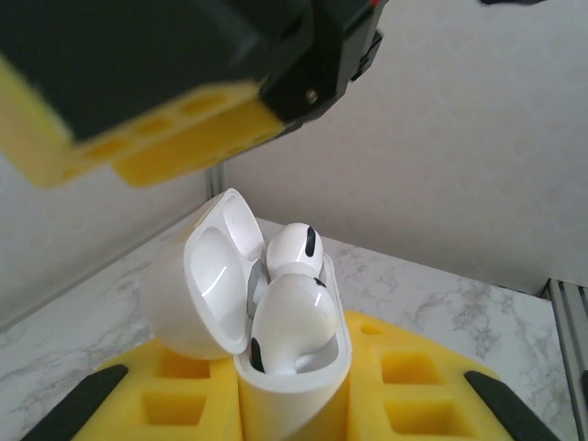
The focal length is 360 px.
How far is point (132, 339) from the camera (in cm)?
49.6
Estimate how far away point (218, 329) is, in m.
0.063
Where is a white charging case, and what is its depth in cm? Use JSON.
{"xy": [221, 276], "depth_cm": 7.6}
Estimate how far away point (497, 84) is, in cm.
55.7
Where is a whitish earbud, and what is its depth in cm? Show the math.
Pixel: (297, 317)
Edges: (253, 324), (338, 324)
Size in pixels = 338 - 253 = 85 px
Physical size: about 1.7 cm
Depth = focal length * physical size / size in pixels = 360 * 1.7 / 85 = 7.2 cm
